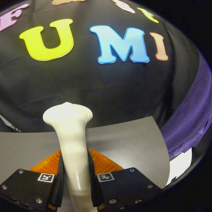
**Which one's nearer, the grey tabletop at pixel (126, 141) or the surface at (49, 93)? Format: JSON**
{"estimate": "grey tabletop at pixel (126, 141)"}

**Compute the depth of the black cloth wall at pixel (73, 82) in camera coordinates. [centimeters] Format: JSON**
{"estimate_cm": 54.1}

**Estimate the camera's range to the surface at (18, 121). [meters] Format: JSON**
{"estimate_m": 0.503}

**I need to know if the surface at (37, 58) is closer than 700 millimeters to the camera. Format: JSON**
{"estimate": true}

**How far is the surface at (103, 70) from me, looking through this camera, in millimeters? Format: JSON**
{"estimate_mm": 557}

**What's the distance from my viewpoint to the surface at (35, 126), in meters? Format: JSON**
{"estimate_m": 0.597}

